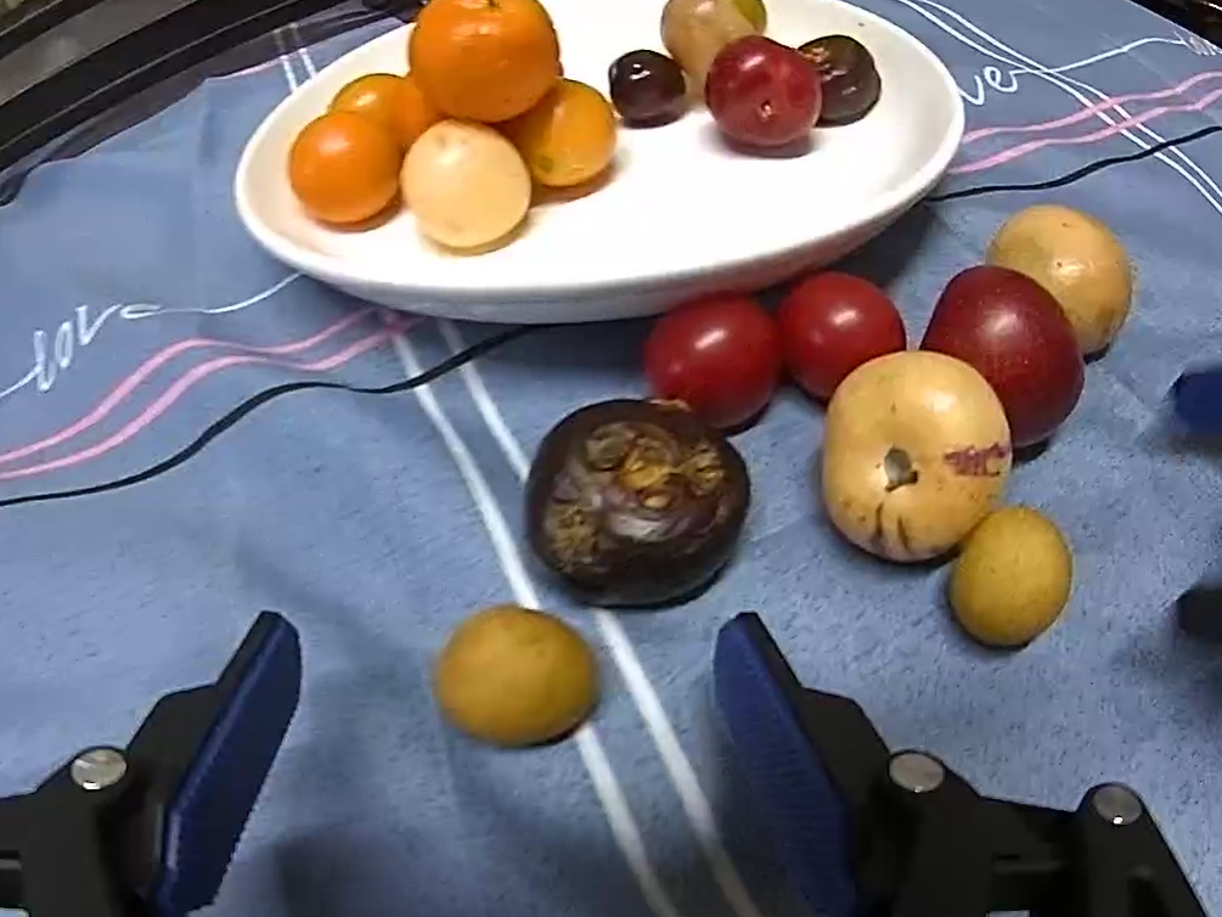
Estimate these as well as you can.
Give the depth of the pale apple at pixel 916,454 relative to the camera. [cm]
roughly 12.2cm
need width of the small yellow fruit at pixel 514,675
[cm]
roughly 3.0cm
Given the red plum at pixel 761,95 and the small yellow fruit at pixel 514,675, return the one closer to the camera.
the small yellow fruit
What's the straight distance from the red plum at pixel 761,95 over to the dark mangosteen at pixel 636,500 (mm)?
roughly 150mm
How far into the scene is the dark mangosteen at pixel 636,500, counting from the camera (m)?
roughly 0.138m
